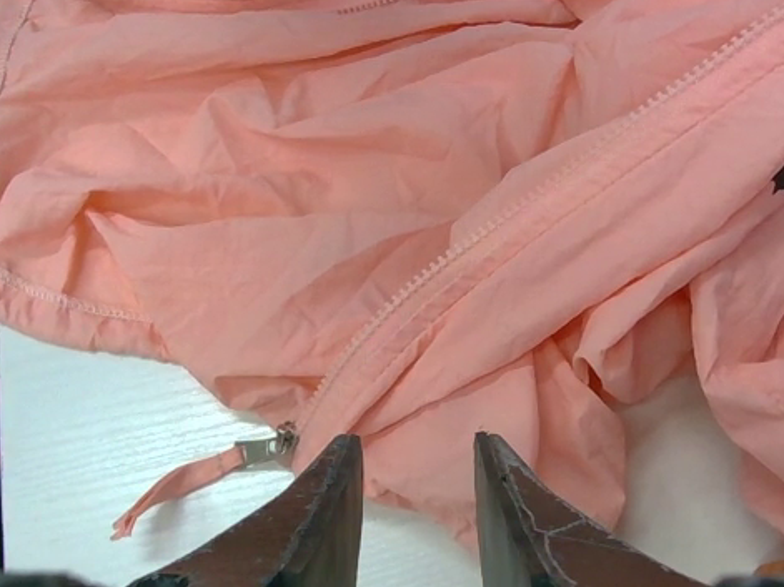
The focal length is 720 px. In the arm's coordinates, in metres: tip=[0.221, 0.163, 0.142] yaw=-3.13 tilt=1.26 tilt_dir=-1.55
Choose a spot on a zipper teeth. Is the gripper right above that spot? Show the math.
Zipper teeth: pixel (729, 52)
Spot straight below the gripper: (427, 540)
Gap right in the picture ≈ 0.098 m
Gap up in the picture ≈ 0.139 m
Picture right, in the arm's axes = (cos(yaw), sin(yaw)) = (cos(-3.13), sin(-3.13)) = (-1.000, -0.012)
Picture up, in the arm's axes = (-sin(yaw), cos(yaw)) = (0.012, -1.000)
Move = gap right × picture right + gap up × picture up = 0.098 × (-1.000, -0.012) + 0.139 × (0.012, -1.000) = (-0.096, -0.140) m
Target = tip + move = (0.221, 0.163) + (-0.096, -0.140) = (0.125, 0.023) m
Distance to move = √((-0.096)² + (-0.140)²) = 0.170 m
Lined up (within 0.02 m)? 0.170 ≥ 0.02, so no
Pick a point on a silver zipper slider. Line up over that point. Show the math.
Silver zipper slider: pixel (263, 451)
Spot straight below the gripper: (427, 540)
Gap right in the picture ≈ -0.066 m
Gap up in the picture ≈ 0.035 m
Picture right, in the arm's axes = (cos(yaw), sin(yaw)) = (cos(-3.13), sin(-3.13)) = (-1.000, -0.012)
Picture up, in the arm's axes = (-sin(yaw), cos(yaw)) = (0.012, -1.000)
Move = gap right × picture right + gap up × picture up = -0.066 × (-1.000, -0.012) + 0.035 × (0.012, -1.000) = (0.066, -0.034) m
Target = tip + move = (0.221, 0.163) + (0.066, -0.034) = (0.287, 0.129) m
Distance to move = √(0.066² + (-0.034)²) = 0.074 m
Lined up already (within 0.02 m)? 0.074 ≥ 0.02, so no
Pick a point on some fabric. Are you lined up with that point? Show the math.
Fabric: pixel (435, 193)
Spot straight below the gripper: (427, 540)
Gap right in the picture ≈ 0.003 m
Gap up in the picture ≈ 0.145 m
Picture right, in the arm's axes = (cos(yaw), sin(yaw)) = (cos(-3.13), sin(-3.13)) = (-1.000, -0.012)
Picture up, in the arm's axes = (-sin(yaw), cos(yaw)) = (0.012, -1.000)
Move = gap right × picture right + gap up × picture up = 0.003 × (-1.000, -0.012) + 0.145 × (0.012, -1.000) = (-0.001, -0.145) m
Target = tip + move = (0.221, 0.163) + (-0.001, -0.145) = (0.220, 0.018) m
Distance to move = √((-0.001)² + (-0.145)²) = 0.145 m
Lined up (within 0.02 m)? 0.145 ≥ 0.02, so no
